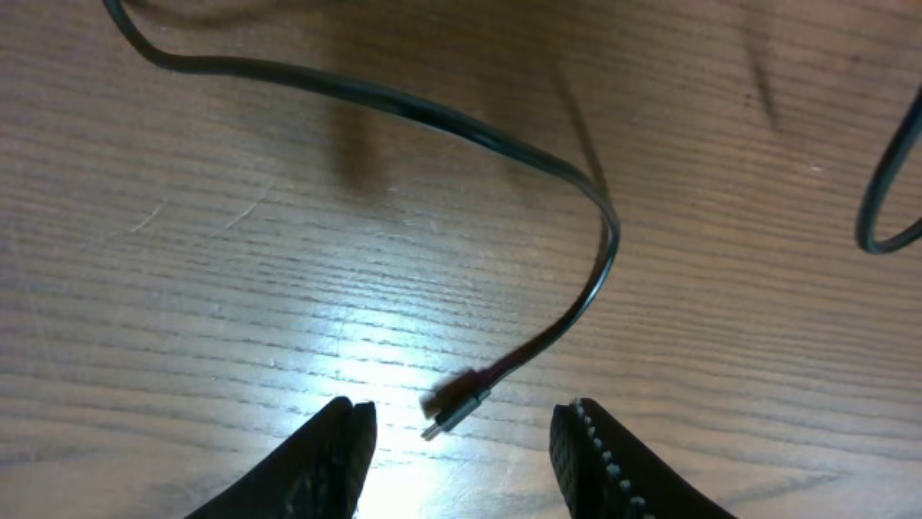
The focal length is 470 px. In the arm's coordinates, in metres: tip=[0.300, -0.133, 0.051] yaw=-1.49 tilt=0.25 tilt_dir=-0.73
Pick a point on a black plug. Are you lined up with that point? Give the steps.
Black plug: at (458, 395)
Spot straight below the gripper: (426, 310)
Offset right in the image ≈ 0.011 m
Offset up in the image ≈ -0.034 m
Image right, in the arm's axes = (cos(yaw), sin(yaw)) = (cos(-1.49), sin(-1.49)) = (0.081, -0.997)
Image up, in the arm's axes = (-sin(yaw), cos(yaw)) = (0.997, 0.081)
Move = offset right × image right + offset up × image up = 0.011 × (0.081, -0.997) + (-0.034) × (0.997, 0.081) = (-0.033, -0.014) m
Target = tip + move = (0.300, -0.133) + (-0.033, -0.014) = (0.267, -0.147) m
Distance to move = √((-0.033)² + (-0.014)²) = 0.036 m
Lined up (within 0.02 m)? 0.036 ≥ 0.02, so no
